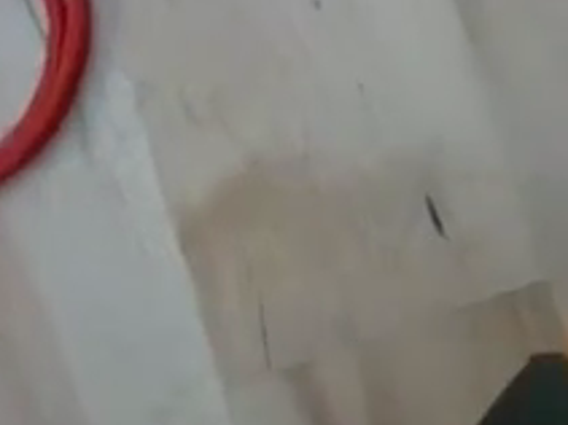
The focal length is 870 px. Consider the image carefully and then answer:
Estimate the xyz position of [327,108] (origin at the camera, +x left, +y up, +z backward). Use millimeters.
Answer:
(-6, 13, -113)

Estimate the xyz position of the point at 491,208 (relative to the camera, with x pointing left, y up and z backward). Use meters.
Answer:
(-0.026, 0.001, -0.106)

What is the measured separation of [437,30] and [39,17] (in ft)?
0.170

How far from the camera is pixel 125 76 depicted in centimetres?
12.0

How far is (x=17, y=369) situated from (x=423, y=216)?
0.055 meters

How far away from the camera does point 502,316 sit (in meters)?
0.105

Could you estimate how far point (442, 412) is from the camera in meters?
0.106

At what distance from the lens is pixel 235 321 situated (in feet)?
0.374

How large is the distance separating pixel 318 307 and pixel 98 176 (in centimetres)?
3.3

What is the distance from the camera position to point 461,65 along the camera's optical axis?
10.9 centimetres

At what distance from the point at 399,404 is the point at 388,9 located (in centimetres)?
5.0

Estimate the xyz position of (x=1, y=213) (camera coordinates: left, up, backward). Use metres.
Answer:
(0.035, 0.000, -0.123)

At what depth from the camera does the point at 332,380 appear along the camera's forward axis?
0.110m

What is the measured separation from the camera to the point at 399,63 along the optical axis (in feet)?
0.364

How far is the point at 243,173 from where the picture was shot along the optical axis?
0.377ft

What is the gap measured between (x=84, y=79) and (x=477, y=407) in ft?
0.214

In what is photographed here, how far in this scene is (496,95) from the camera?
0.352ft
